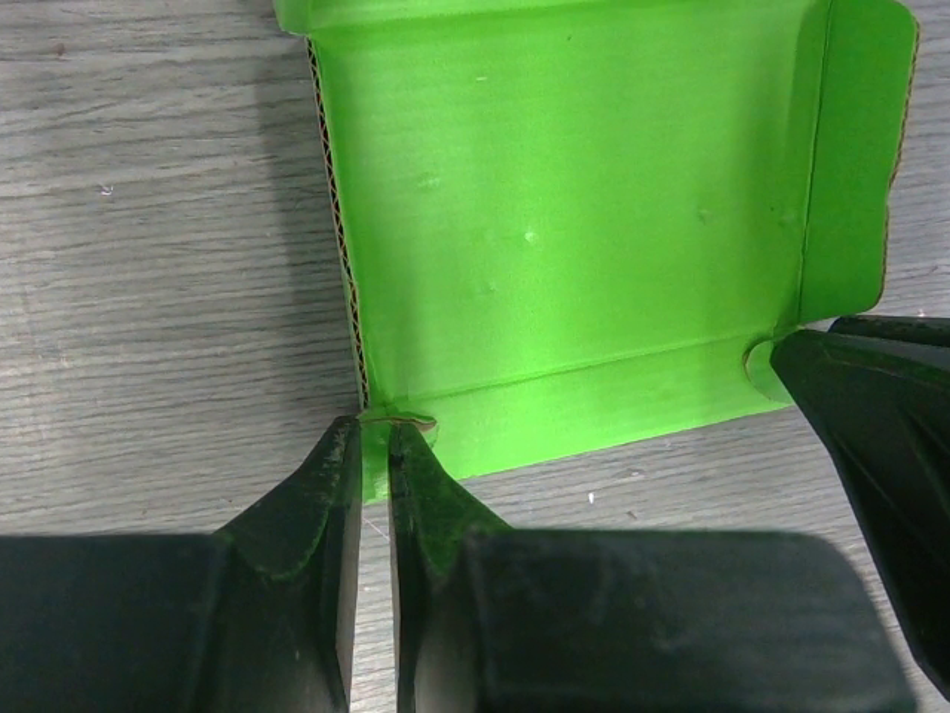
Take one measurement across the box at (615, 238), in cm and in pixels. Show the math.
Real span ≈ 12.1 cm
Opposite edges: (340, 238), (883, 238)
Apparent span = 883 - 340 = 543 px
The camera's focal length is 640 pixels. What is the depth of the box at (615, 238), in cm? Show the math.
Depth = focal length * real span / apparent span = 640 * 12.1 / 543 = 14.3 cm
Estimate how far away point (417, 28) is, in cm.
12.4
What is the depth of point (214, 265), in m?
0.13
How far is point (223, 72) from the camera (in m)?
0.12
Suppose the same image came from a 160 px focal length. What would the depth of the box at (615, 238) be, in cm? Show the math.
Depth = focal length * real span / apparent span = 160 * 12.1 / 543 = 3.6 cm
